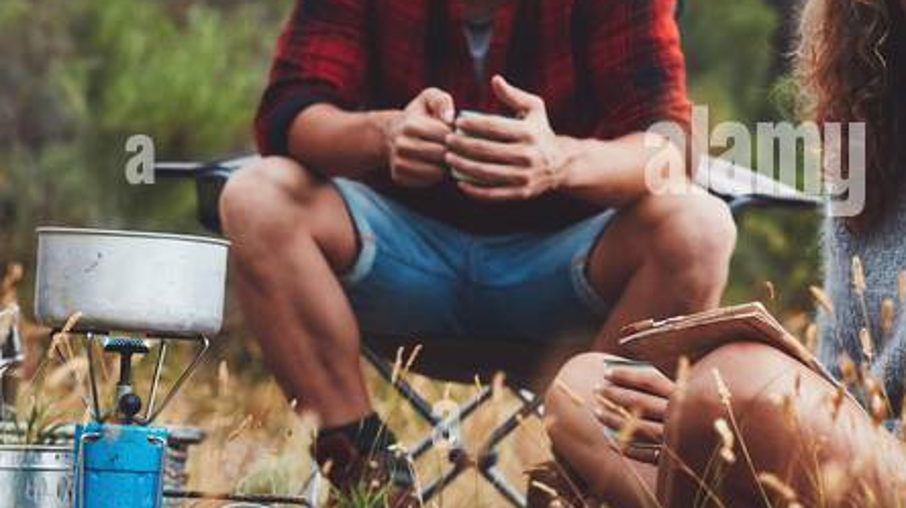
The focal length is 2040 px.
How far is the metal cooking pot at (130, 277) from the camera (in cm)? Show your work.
Opposite edges: (33, 278), (226, 289)
Physical span ≈ 25.7 cm
Span in pixels = √((226 - 33)² + (289 - 278)²) = 193 px
Distance = focal length · physical span / span in pixels = 2040 · 25.7 / 193 = 271.6 cm
